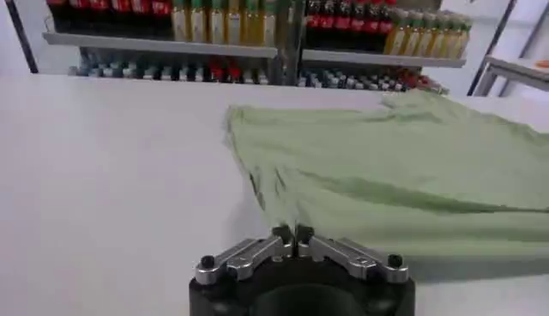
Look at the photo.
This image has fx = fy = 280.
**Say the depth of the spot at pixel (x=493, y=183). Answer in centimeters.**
35.7

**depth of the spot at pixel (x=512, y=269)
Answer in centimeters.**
24.6

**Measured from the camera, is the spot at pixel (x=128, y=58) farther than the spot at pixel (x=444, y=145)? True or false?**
True.

